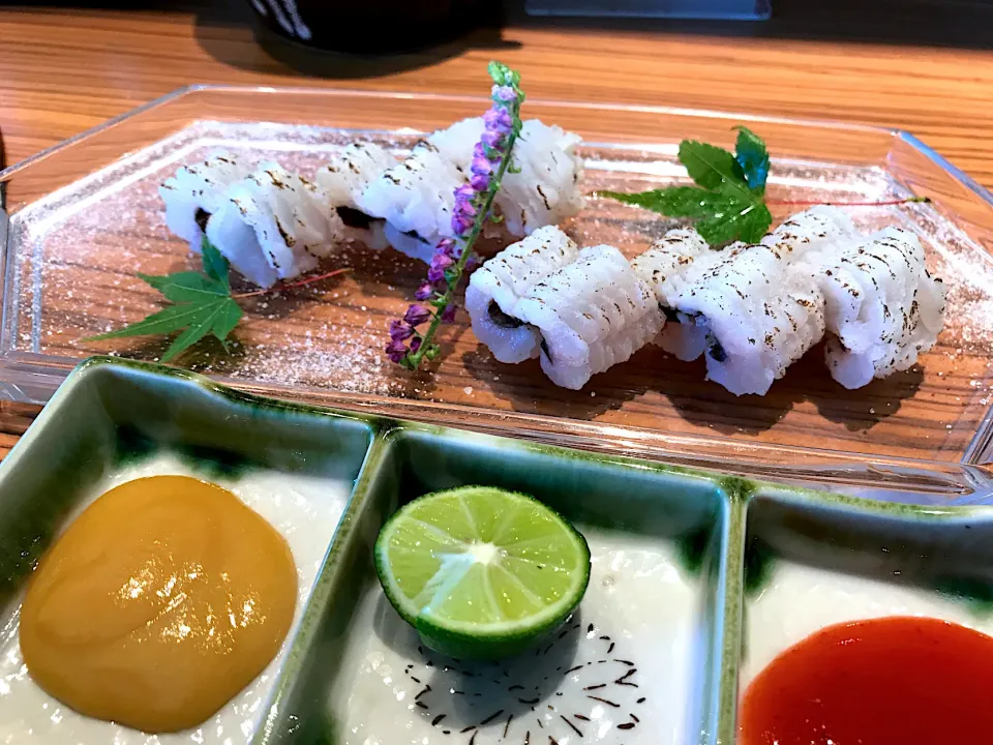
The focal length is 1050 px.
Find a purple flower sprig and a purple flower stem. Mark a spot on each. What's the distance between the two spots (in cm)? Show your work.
Purple flower sprig: at (462, 226), depth ≈ 26.4 cm
Purple flower stem: at (475, 229), depth ≈ 26.4 cm
Gap across the image ≈ 0.3 cm
Depth gap = 26.4 - 26.4 = 0.0 cm
Straight-line distance = sqrt(gap across the image^2 + depth gap^2) = sqrt(0.3^2 + 0.0^2) = 0.3 cm
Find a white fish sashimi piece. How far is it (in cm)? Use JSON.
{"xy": [753, 316], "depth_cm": 24.3}
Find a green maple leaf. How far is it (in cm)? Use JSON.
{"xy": [716, 191], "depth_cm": 29.7}
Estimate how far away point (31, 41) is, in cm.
40.1
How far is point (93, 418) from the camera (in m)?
0.226
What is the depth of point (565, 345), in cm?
24.6
